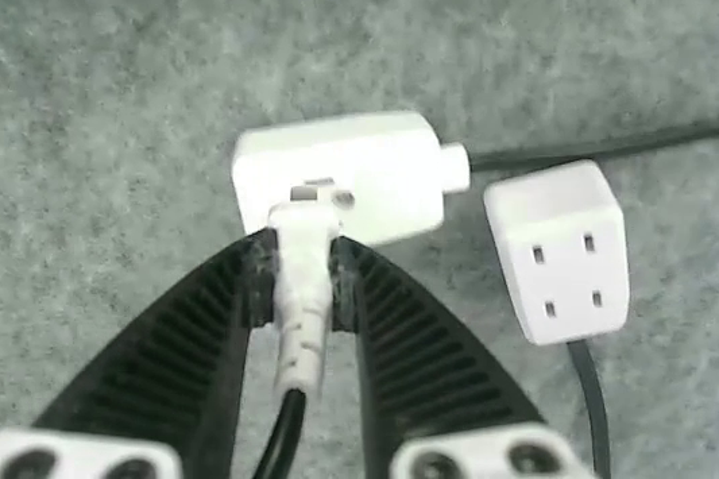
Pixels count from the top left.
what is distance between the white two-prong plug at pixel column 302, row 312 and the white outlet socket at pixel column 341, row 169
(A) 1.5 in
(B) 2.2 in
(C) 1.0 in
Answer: (A)
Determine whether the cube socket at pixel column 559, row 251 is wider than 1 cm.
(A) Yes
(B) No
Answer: (A)
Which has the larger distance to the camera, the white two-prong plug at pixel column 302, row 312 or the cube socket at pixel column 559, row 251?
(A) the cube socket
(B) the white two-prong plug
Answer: (A)
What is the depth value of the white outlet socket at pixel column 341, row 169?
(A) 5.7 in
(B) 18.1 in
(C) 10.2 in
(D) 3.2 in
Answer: (A)
